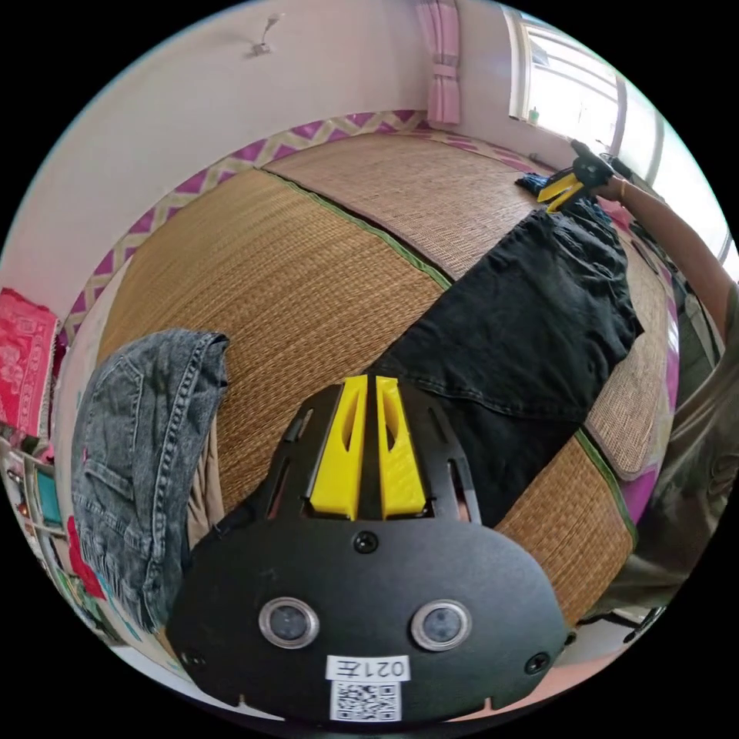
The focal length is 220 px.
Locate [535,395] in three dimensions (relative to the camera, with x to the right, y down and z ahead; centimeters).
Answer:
(20.5, 2.3, 22.6)

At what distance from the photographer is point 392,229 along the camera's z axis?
1.283 ft

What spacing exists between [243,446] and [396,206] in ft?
1.970

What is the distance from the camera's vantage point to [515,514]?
187mm

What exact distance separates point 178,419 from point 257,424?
0.102m

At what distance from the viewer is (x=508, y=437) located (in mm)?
209

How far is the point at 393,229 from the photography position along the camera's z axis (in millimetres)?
390

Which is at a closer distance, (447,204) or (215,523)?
(215,523)

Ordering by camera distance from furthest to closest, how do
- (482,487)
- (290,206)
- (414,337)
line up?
(290,206), (414,337), (482,487)

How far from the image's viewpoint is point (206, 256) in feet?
1.510

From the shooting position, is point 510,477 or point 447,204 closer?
point 510,477

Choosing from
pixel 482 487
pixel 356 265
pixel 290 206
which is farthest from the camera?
pixel 290 206

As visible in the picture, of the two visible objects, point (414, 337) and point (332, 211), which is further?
point (332, 211)

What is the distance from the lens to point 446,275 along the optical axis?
321mm

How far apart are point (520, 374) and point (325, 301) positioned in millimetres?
299

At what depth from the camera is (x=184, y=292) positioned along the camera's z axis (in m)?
0.409

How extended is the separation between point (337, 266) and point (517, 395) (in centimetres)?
34.3

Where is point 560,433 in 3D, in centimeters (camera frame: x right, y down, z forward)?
(23.2, 6.9, 20.0)

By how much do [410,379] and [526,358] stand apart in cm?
17.1

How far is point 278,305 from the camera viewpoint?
1.086ft

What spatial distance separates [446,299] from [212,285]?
495 millimetres

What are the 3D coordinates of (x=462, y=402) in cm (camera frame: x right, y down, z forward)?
(10.0, 2.9, 22.5)

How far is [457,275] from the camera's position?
32.3 centimetres
